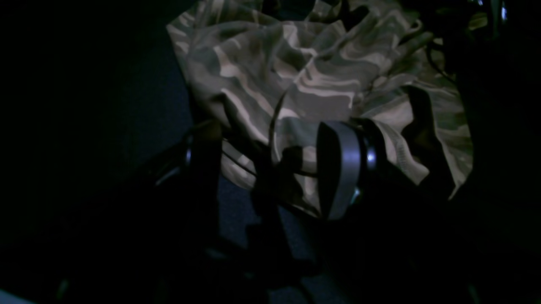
The z-distance from the camera to pixel (111,157) is 8.6 inches.
